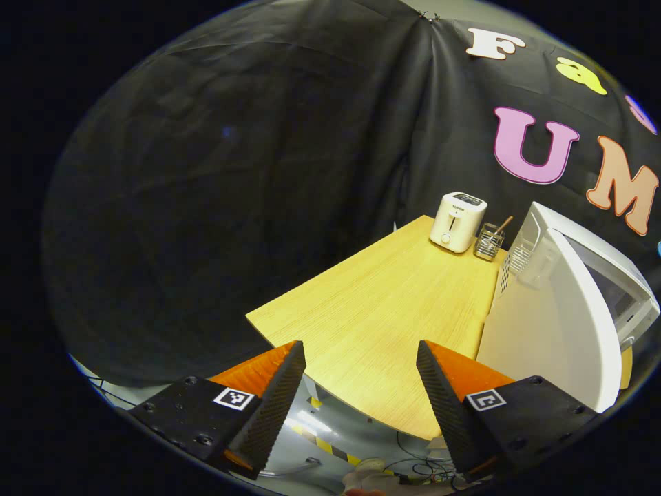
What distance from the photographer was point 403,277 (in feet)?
1.51

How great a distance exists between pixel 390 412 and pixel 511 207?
833mm

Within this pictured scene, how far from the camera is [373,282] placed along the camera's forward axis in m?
0.44

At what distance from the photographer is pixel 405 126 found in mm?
677

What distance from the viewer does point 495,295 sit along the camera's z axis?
0.39m

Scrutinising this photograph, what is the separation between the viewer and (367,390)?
0.766ft

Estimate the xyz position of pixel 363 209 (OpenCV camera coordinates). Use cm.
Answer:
(12.3, -16.8, 82.8)

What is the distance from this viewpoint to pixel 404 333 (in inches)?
12.84

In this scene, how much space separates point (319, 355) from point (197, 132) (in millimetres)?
465

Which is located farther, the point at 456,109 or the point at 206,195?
the point at 456,109

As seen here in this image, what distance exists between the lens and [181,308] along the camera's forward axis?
1.408 ft

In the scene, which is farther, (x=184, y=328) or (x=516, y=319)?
(x=184, y=328)

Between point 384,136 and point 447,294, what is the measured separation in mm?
634

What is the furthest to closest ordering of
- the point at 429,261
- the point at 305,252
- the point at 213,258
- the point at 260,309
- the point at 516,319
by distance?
the point at 305,252, the point at 429,261, the point at 213,258, the point at 260,309, the point at 516,319

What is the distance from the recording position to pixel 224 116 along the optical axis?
304 millimetres

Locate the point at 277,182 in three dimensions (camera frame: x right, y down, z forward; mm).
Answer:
(-126, -169, 474)

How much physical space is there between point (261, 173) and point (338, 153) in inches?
9.43

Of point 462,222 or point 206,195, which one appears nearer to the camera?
point 206,195

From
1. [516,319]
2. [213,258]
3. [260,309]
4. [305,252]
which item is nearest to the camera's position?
[516,319]

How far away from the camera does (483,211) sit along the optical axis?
0.55m

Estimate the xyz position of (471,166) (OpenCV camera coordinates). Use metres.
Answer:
(0.525, -0.365, 0.662)

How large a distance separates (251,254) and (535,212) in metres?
0.68

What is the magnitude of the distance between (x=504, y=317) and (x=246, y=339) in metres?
0.71
